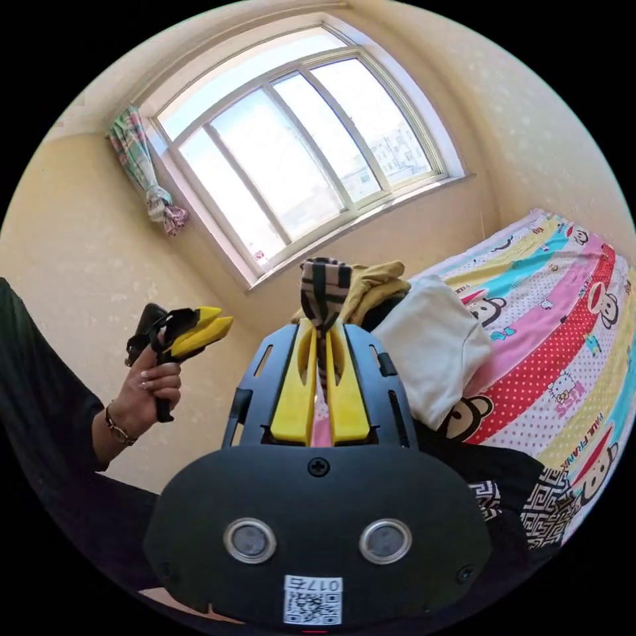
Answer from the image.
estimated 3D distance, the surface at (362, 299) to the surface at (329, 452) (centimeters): 39.2
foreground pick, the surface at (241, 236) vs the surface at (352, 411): surface at (352, 411)
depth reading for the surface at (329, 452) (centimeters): 4.8
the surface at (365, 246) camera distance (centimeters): 97.2
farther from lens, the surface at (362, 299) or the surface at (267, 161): surface at (267, 161)
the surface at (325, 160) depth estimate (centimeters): 88.2
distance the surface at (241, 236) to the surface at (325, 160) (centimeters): 75.1
